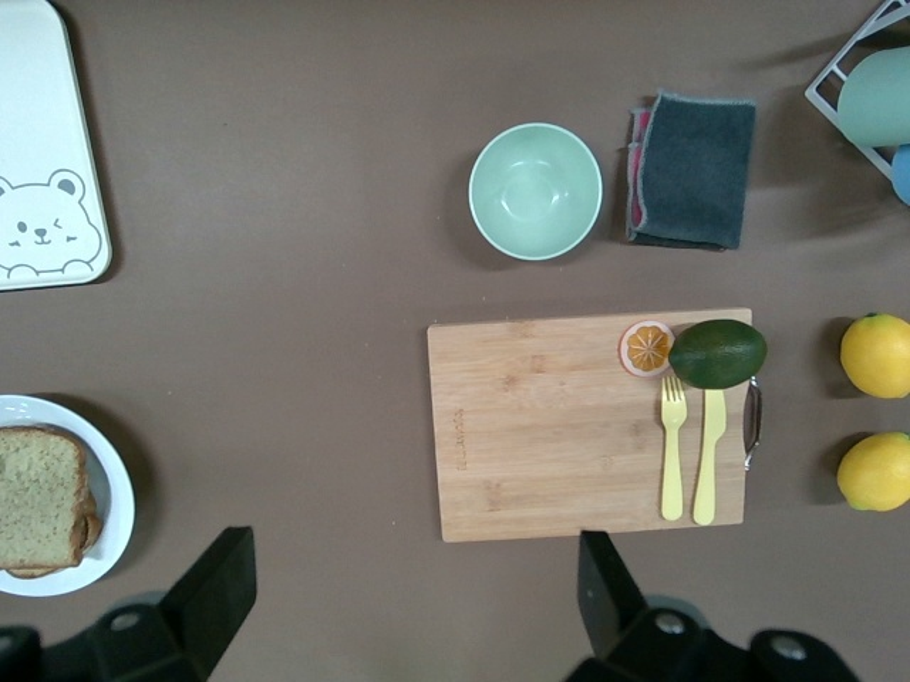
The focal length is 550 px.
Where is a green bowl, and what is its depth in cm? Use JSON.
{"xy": [535, 191], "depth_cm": 53.1}
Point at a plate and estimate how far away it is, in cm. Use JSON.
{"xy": [20, 411], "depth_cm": 55.4}
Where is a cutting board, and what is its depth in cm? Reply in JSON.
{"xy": [548, 432], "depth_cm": 57.6}
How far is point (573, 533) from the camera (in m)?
0.598
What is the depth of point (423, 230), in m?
0.552
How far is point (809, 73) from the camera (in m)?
0.527
